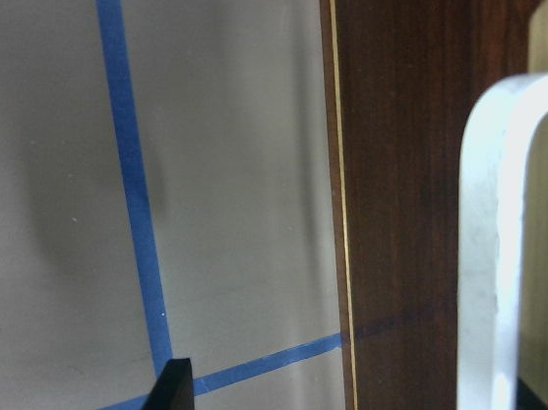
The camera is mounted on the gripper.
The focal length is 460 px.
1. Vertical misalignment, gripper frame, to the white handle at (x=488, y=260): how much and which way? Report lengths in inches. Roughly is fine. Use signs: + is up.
2
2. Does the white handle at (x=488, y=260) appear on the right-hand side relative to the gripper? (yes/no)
yes
